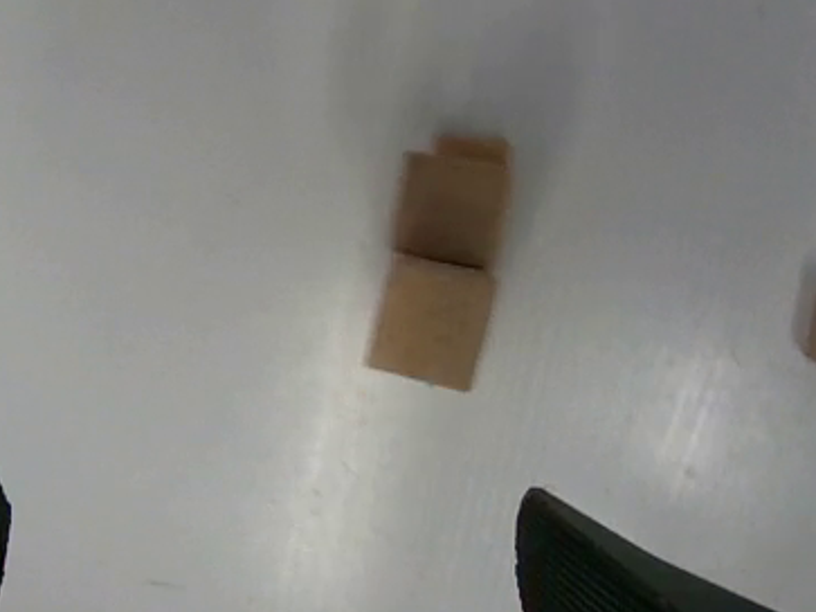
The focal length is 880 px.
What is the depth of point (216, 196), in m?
0.39
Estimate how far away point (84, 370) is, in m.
0.42
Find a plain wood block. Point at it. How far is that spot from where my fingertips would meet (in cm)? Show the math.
Where the fingertips would meet: at (256, 499), depth ≈ 14.9 cm
Plain wood block: at (452, 196), depth ≈ 26.3 cm
Forward = object depth - fingertip depth = 26.3 - 14.9 = 11.4 cm
Right of the fingertips ≈ 5.4 cm
Down from the fingertips ≈ -7.7 cm
Straight-line distance = sqrt(forward^2 + right^2 + down^2) = sqrt(11.4^2 + 5.4^2 + (-7.7)^2) = 14.8 cm
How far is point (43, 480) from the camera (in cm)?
43.5
